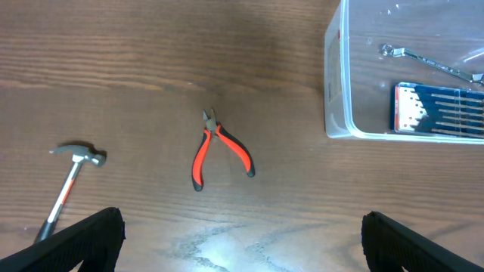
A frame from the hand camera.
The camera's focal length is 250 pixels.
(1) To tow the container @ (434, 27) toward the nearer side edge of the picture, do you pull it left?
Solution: no
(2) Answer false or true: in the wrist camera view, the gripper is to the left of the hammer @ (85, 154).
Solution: false
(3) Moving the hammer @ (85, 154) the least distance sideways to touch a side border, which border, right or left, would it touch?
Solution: left
